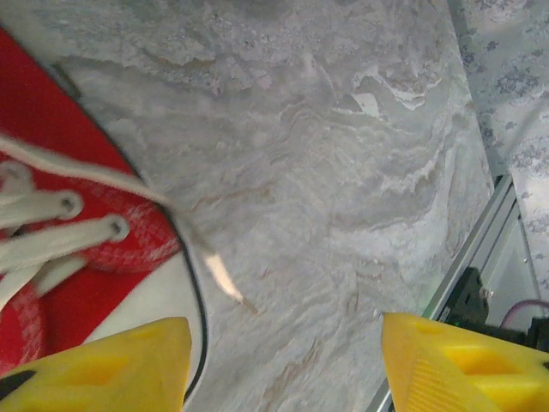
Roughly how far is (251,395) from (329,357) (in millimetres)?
67

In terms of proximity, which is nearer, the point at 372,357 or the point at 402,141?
the point at 372,357

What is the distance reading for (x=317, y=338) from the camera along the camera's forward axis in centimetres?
22.7

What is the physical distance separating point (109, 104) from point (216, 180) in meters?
0.063

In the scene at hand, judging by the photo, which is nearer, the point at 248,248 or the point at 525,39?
the point at 248,248

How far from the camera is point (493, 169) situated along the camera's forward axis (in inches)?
20.87

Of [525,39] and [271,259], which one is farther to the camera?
[525,39]

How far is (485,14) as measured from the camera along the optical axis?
44.3cm

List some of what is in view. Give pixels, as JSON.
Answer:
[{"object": "loose lace", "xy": [111, 176]}]

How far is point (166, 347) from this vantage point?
7.8cm

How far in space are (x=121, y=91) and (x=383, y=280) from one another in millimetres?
233

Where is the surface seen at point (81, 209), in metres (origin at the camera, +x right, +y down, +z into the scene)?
(-0.064, 0.001, 0.108)

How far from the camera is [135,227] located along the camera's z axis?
4.73 inches

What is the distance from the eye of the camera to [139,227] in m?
0.121

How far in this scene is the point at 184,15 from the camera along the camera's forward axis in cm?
17.5

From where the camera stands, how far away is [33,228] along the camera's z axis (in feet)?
0.316

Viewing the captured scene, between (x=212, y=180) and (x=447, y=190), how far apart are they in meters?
0.289

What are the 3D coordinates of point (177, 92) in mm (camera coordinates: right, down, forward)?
(-51, -58, 171)
